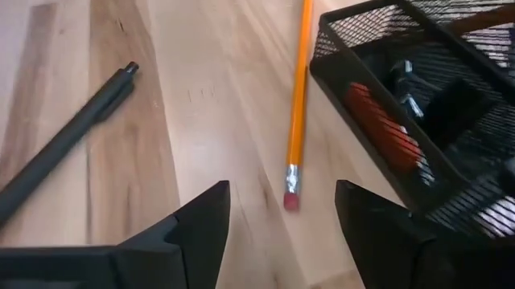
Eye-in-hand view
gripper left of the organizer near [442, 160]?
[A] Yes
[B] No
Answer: [A]
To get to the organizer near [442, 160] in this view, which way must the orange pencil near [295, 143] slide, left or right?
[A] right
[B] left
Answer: [A]
